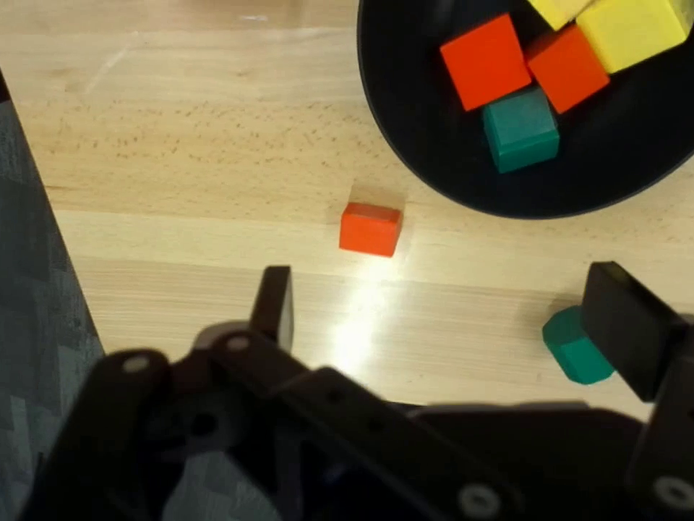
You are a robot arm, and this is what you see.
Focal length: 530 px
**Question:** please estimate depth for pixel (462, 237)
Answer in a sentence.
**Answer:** Relative to the camera, pixel (462, 237) sits at a depth of 359 millimeters.

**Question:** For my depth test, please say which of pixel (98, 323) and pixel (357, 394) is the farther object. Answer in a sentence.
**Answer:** Out of pixel (98, 323) and pixel (357, 394), the one further from the camera is pixel (98, 323).

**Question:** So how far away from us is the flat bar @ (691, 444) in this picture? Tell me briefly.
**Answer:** The camera depth at the flat bar @ (691, 444) is 75 millimeters.

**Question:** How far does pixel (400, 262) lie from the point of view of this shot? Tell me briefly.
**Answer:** Pixel (400, 262) sits 380 millimeters from the camera.

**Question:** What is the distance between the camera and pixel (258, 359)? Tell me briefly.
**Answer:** Pixel (258, 359) appears at a camera distance of 108 millimeters.

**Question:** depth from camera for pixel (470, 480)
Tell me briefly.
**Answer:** The camera sees pixel (470, 480) at a depth of 69 millimeters.

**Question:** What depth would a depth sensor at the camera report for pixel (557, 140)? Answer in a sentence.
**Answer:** The estimated depth of pixel (557, 140) from the camera is 276 millimeters.

